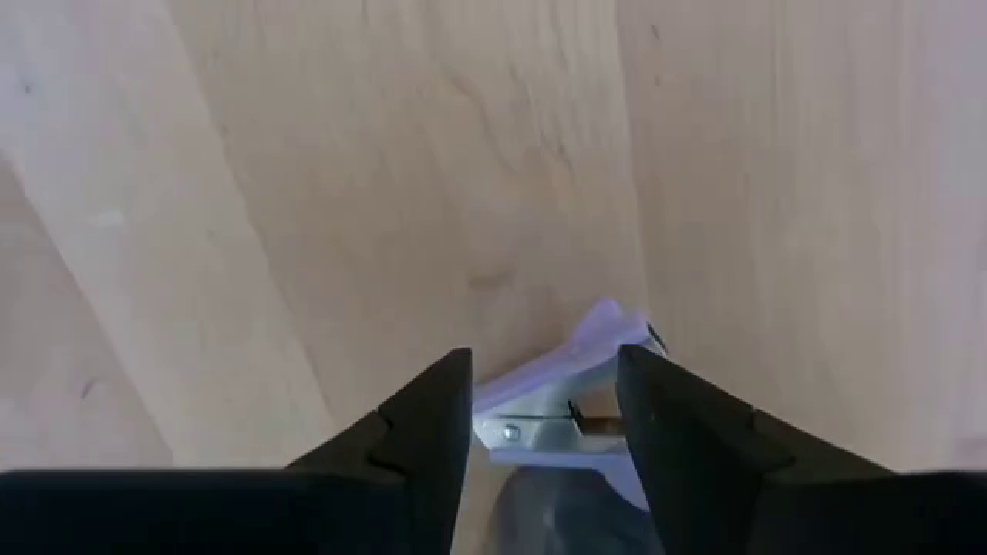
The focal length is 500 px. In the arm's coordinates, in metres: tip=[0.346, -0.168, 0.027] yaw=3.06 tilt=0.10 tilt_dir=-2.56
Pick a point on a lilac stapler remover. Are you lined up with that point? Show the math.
Lilac stapler remover: at (563, 387)
Going straight down, the gripper lands at: (526, 317)
Gap right in the picture ≈ 0.006 m
Gap up in the picture ≈ -0.011 m
Picture right, in the arm's axes = (cos(yaw), sin(yaw)) = (cos(3.06), sin(3.06)) = (-0.997, 0.082)
Picture up, in the arm's axes = (-sin(yaw), cos(yaw)) = (-0.082, -0.997)
Move = gap right × picture right + gap up × picture up = 0.006 × (-0.997, 0.082) + (-0.011) × (-0.082, -0.997) = (-0.005, 0.011) m
Goal = tip + move = (0.346, -0.168) + (-0.005, 0.011) = (0.341, -0.157) m
Length of the move = √((-0.005)² + 0.011²) = 0.012 m
Lined up (within 0.02 m)? 0.012 < 0.02, so yes
